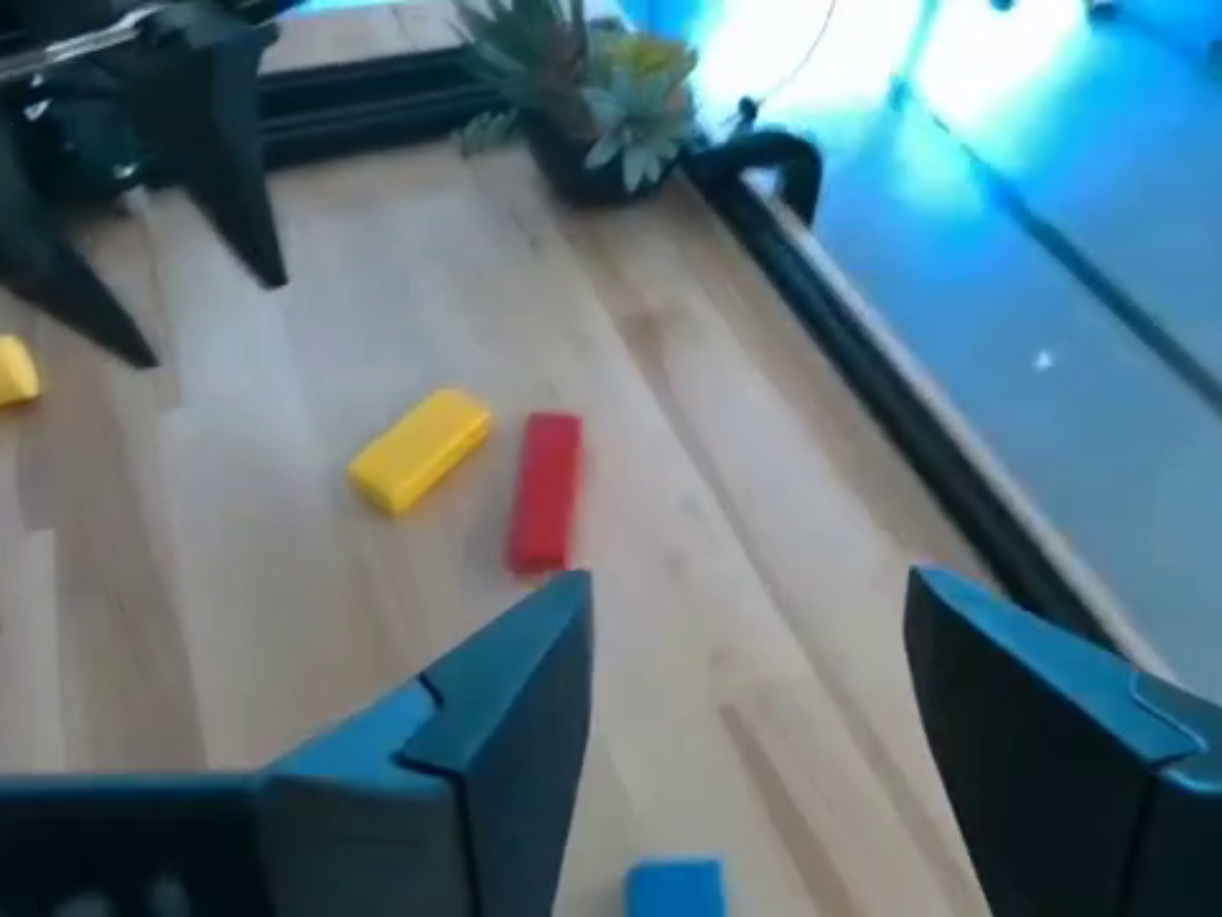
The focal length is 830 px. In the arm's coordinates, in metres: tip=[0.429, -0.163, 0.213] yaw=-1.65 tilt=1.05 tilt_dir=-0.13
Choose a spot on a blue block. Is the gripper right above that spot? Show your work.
Blue block: at (678, 877)
Where the gripper would land: below the image
Gap right in the image ~ 0.005 m
Gap up in the image ~ 0.009 m
Image right, in the arm's axes = (cos(yaw), sin(yaw)) = (cos(-1.65), sin(-1.65)) = (-0.079, -0.997)
Image up, in the arm's axes = (-sin(yaw), cos(yaw)) = (0.997, -0.079)
Move = gap right * image right + gap up * image up = 0.005 * (-0.079, -0.997) + 0.009 * (0.997, -0.079) = (0.009, -0.006) m
New position = tip + move = (0.429, -0.163) + (0.009, -0.006) = (0.438, -0.169) m
Distance to move = sqrt(0.009**2 + (-0.006)**2) = 0.011 m
Lined up (within 0.02 m)? 0.011 < 0.02, so yes
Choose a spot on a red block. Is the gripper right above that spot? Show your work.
Red block: at (548, 467)
Where the gripper would land: below the image
Gap right in the image ~ -0.052 m
Gap up in the image ~ 0.178 m
Image right, in the arm's axes = (cos(yaw), sin(yaw)) = (cos(-1.65), sin(-1.65)) = (-0.079, -0.997)
Image up, in the arm's axes = (-sin(yaw), cos(yaw)) = (0.997, -0.079)
Move = gap right * image right + gap up * image up = -0.052 * (-0.079, -0.997) + 0.178 * (0.997, -0.079) = (0.182, 0.038) m
New position = tip + move = (0.429, -0.163) + (0.182, 0.038) = (0.611, -0.125) m
Distance to move = sqrt(0.182**2 + 0.038**2) = 0.186 m
Lined up (within 0.02 m)? 0.186 >= 0.02, so no
